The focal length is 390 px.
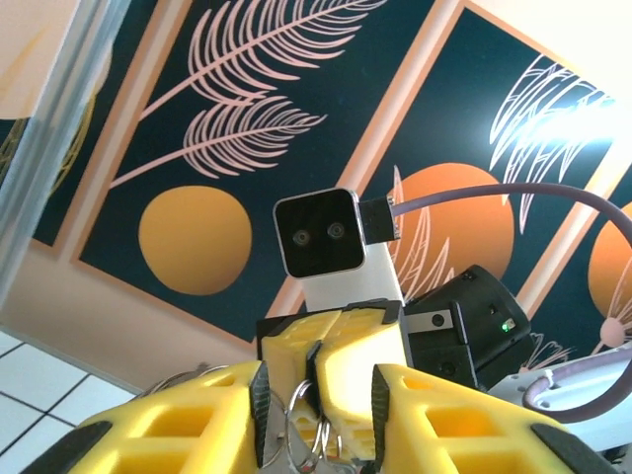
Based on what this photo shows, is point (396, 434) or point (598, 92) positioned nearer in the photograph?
point (396, 434)

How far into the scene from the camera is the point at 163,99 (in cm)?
57.9

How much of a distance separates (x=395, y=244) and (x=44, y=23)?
1.841 feet

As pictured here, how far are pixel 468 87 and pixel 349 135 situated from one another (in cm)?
19.2

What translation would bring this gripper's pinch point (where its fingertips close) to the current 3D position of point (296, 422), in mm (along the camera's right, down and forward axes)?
(-7, 20, 21)

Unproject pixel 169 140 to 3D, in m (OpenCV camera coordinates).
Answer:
(-0.219, -0.149, 0.590)

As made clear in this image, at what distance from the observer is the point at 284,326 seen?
6.25 inches

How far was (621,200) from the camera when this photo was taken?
61.4cm

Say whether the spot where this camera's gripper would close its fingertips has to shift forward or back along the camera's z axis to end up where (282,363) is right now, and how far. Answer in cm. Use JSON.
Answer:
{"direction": "forward", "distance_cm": 2.8}

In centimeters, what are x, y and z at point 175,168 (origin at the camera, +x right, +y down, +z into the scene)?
(-21.3, -10.9, 59.7)

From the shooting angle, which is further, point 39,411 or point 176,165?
point 176,165

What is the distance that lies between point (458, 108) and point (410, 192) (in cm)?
14.3

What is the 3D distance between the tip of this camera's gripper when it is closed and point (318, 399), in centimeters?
2.1

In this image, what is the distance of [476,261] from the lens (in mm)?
629

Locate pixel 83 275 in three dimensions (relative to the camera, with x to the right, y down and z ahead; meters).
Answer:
(-0.370, 0.057, 0.622)

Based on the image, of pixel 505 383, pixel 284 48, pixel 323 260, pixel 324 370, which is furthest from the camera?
pixel 284 48

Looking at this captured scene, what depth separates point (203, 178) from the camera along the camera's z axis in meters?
0.600

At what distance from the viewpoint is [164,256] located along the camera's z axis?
62.0 centimetres

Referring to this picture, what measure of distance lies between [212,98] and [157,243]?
24.0 centimetres

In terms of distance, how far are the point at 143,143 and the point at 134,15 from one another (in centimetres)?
18.0

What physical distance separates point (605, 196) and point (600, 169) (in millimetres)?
44

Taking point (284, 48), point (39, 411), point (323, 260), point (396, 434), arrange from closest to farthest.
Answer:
point (396, 434), point (323, 260), point (39, 411), point (284, 48)

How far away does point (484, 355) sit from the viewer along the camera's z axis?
0.793 ft

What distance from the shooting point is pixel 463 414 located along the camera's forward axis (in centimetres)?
7.2

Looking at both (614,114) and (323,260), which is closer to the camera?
(323,260)

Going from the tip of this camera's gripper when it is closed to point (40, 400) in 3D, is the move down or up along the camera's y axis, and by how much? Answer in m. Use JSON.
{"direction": "down", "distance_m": 0.165}

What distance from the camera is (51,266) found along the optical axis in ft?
2.028
